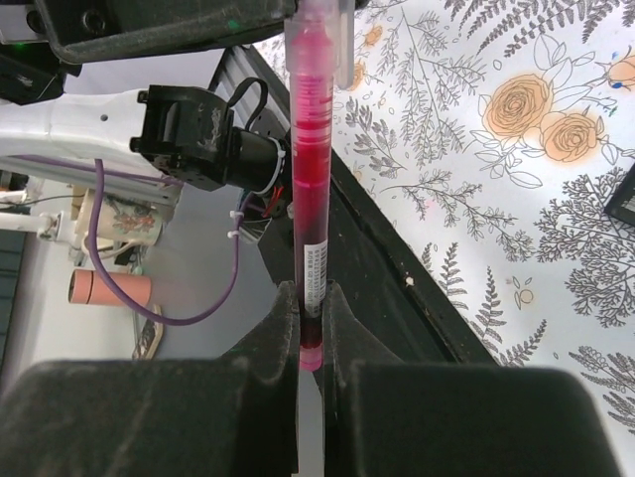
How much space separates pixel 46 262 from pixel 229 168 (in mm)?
2460

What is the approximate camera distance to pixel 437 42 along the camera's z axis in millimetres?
297

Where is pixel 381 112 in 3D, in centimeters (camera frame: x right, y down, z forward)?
(5.4, -11.1, 33.2)

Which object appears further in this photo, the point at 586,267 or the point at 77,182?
the point at 77,182

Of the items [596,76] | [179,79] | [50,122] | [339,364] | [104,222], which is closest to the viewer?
[339,364]

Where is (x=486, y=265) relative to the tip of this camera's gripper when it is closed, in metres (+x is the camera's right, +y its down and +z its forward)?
(0.104, -0.005, 0.088)

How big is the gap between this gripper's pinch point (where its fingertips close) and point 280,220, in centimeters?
28.6

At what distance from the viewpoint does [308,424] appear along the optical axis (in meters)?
0.34

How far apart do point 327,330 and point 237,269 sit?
0.41m

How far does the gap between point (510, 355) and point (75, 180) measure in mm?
682

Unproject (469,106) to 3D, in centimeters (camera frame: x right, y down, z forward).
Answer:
(10.4, -9.3, 26.4)

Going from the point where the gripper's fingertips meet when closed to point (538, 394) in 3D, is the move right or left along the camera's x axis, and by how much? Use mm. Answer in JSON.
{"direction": "right", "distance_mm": 20}

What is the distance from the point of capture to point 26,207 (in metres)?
1.18

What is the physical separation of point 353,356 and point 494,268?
0.18 metres

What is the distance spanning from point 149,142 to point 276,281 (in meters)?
0.18

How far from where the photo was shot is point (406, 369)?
3.4 centimetres

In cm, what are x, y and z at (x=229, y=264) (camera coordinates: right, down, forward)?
(-11.5, 2.9, 51.0)

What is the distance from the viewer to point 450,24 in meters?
0.29

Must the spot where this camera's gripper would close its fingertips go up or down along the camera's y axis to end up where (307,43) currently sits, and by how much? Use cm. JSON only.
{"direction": "up", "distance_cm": 6.0}

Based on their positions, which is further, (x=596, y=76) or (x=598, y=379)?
(x=596, y=76)

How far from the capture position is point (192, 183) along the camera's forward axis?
1.296 ft

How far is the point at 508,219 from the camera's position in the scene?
23.1 cm

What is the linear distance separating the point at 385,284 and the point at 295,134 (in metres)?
0.23

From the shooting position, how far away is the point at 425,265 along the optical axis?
27.2 cm

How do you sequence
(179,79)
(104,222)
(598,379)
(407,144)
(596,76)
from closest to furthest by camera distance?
(598,379), (596,76), (407,144), (179,79), (104,222)

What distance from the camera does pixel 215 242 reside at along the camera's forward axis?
21.90 inches
